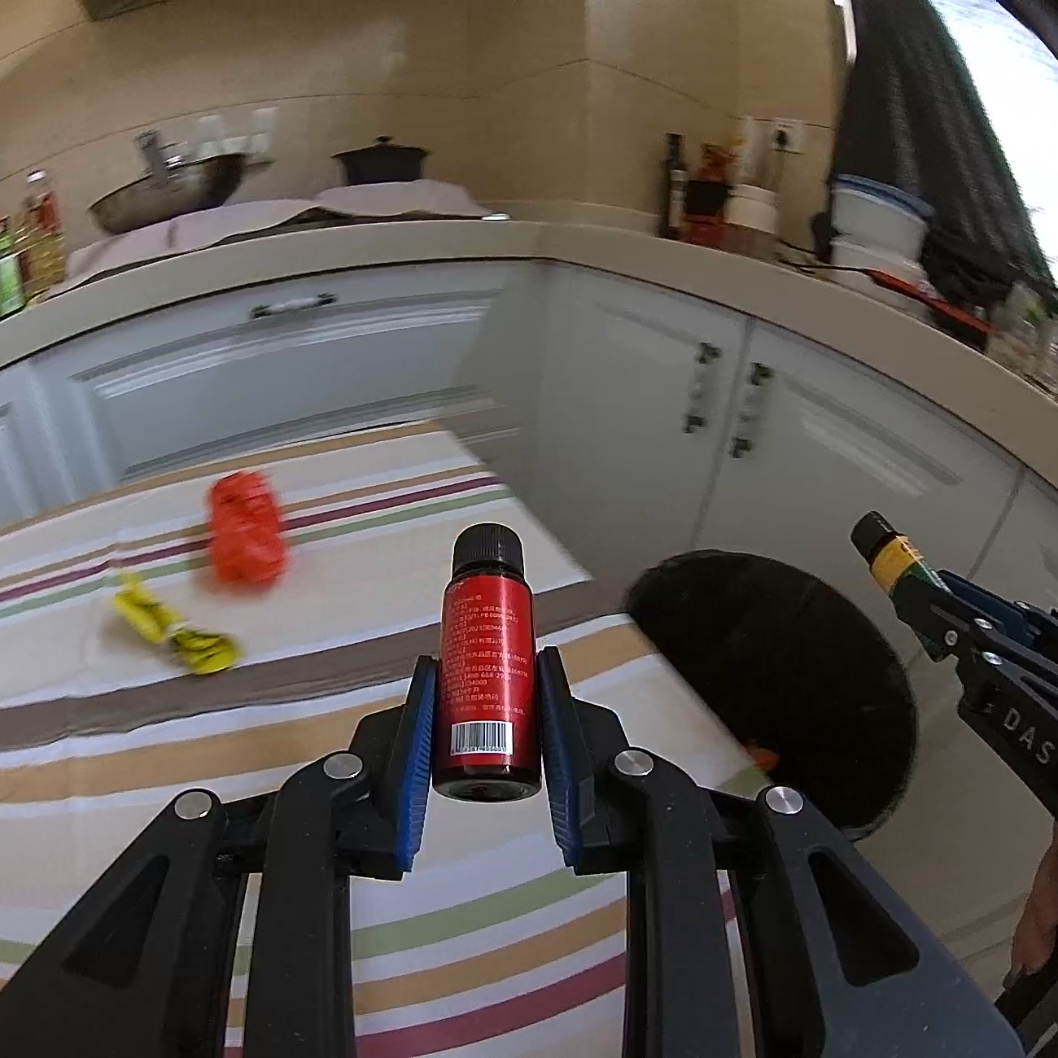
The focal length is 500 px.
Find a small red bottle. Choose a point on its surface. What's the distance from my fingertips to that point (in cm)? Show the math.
Where the fingertips would meet: pixel (486, 677), depth ≈ 13.1 cm
Small red bottle: pixel (486, 721), depth ≈ 9.8 cm
Ahead = object depth - fingertip depth = 9.8 - 13.1 = -3.3 cm
Right of the fingertips ≈ 0.0 cm
Down from the fingertips ≈ 0.1 cm
Straight-line distance = √(ahead² + right² + down²) = √((-3.3)² + 0.0² + 0.1²) = 3.3 cm
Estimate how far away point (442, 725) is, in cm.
10.1
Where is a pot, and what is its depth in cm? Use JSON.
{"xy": [382, 163], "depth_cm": 71.1}
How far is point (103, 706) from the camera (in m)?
0.190
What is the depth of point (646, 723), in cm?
20.4
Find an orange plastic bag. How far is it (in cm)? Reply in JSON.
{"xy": [246, 545], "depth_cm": 25.1}
